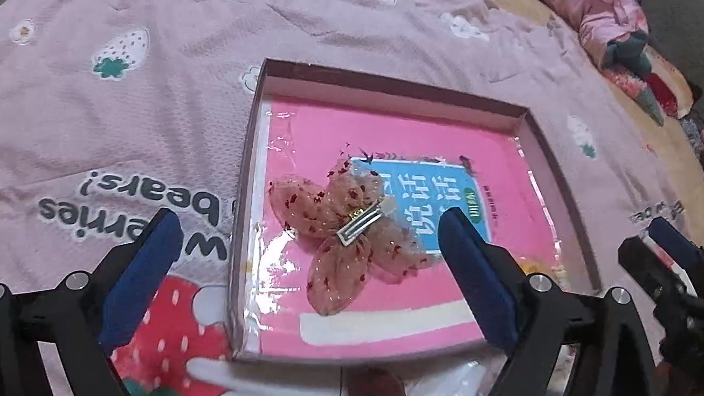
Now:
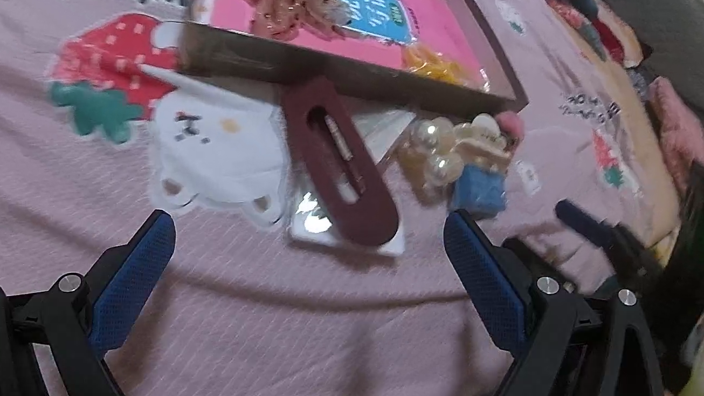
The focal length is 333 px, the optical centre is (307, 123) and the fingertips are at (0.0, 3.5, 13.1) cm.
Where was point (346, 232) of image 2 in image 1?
out of view
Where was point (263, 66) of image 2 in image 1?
[325, 362]
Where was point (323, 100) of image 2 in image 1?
out of view
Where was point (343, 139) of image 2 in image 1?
out of view
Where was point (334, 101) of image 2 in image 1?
out of view
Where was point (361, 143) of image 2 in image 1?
out of view
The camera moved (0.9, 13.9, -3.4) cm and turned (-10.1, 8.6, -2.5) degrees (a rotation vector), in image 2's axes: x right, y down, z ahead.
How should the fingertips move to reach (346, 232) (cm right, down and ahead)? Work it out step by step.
Match in image 1: out of view, so can't triangulate
Estimated depth ≈ 15.4 cm
Right of the camera ≈ 1.9 cm
Down from the camera ≈ 5.3 cm
From the fingertips = (right, down, depth) - fingertips = (1.9, 5.3, 15.4) - (0.0, 3.5, 13.1) = (1.9, 1.8, 2.3) cm
If I closed now, would that point be between the fingertips? no
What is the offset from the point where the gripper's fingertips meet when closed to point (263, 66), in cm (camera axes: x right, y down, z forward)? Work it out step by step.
Match in image 1: (325, 362)
Lens distortion: too large to triangulate
Estimated depth ≈ 20.2 cm
Right of the camera = (x - centre x) · depth / focal length = (263 - 307) · 20.2 / 333 = -2.7 cm
Down from the camera = (y - centre y) · depth / focal length = (66 - 123) · 20.2 / 333 = -3.5 cm
From the fingertips = (right, down, depth) - fingertips = (-2.7, -3.5, 20.2) - (0.0, 3.5, 13.1) = (-2.7, -7.0, 7.1) cm
If I closed now, would that point be between the fingertips? no
